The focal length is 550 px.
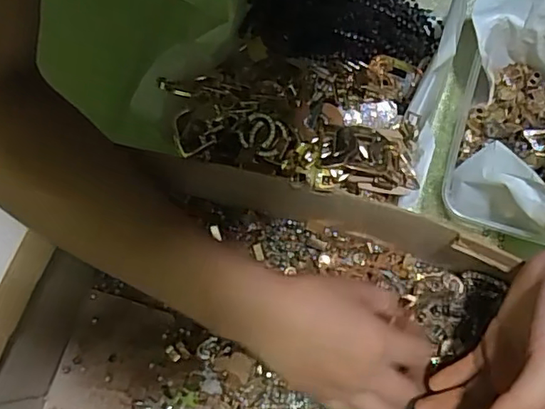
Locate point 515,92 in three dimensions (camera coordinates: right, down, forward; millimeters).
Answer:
(194, -90, 422)

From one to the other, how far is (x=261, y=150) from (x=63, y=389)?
245 millimetres

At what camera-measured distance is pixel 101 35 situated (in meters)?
0.504

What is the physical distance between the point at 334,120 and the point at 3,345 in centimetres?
25.9

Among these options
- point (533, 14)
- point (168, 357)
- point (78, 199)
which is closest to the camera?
point (78, 199)

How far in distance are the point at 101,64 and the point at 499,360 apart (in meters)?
0.405

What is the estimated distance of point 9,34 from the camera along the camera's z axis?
27.2 centimetres

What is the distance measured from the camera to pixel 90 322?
45.5 cm

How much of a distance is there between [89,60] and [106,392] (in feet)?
0.914

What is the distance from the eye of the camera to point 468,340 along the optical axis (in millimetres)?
421

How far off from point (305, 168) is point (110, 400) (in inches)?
9.36

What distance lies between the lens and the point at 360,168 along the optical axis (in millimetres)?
370

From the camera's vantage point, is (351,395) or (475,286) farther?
(475,286)

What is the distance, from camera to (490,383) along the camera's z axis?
32.7 cm

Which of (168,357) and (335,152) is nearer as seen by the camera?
(335,152)

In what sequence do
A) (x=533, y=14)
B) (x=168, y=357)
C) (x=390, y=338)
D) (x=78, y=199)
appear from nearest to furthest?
(x=78, y=199) < (x=390, y=338) < (x=533, y=14) < (x=168, y=357)

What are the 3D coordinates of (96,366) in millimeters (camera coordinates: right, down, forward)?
(-135, 125, 451)

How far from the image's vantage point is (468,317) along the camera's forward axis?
1.388ft

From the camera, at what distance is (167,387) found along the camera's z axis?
1.450 ft

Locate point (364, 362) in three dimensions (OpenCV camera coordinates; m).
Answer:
(0.056, 0.095, 0.333)

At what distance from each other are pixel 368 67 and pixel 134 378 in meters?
0.310

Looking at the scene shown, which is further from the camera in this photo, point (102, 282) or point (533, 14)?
point (102, 282)

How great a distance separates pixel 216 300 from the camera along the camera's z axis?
1.050ft
